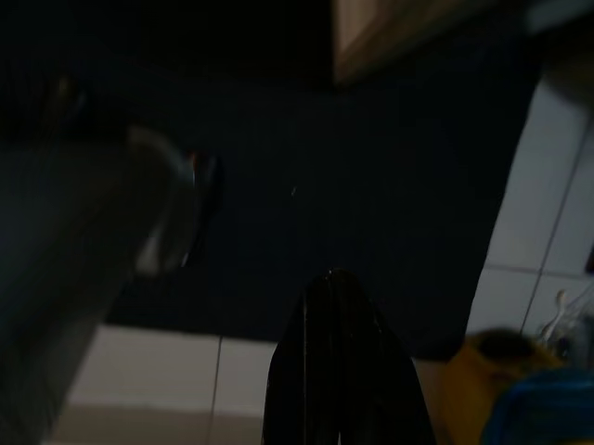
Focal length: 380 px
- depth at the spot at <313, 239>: 68.6 cm.
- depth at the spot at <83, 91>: 58.0 cm.
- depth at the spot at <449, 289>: 74.4 cm.
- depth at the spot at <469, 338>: 77.8 cm.
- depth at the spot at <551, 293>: 78.3 cm.
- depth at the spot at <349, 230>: 68.8 cm.
